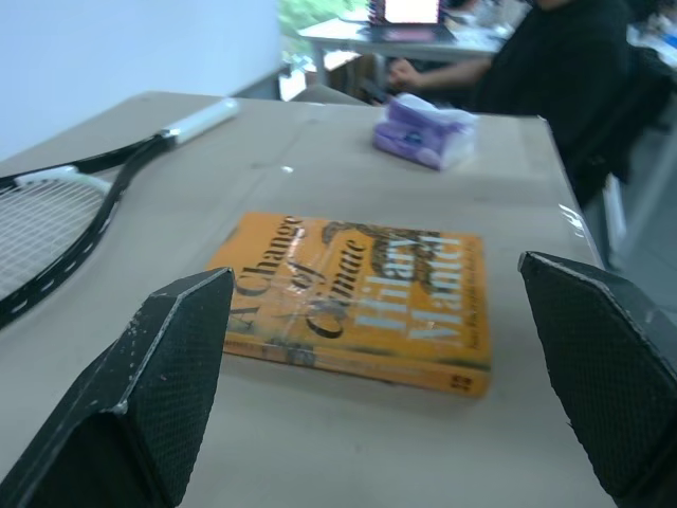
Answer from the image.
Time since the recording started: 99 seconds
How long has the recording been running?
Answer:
99 seconds
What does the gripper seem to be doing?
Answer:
Reaching toward a book on the table
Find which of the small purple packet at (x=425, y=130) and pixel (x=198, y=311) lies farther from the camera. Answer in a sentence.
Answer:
Between the small purple packet at (x=425, y=130) and pixel (x=198, y=311), the more distant from the lens is the small purple packet at (x=425, y=130).
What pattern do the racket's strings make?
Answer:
The strings cross each other to form a grid.
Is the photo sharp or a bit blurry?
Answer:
A bit blurry
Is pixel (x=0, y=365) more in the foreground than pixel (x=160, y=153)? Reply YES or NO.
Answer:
YES
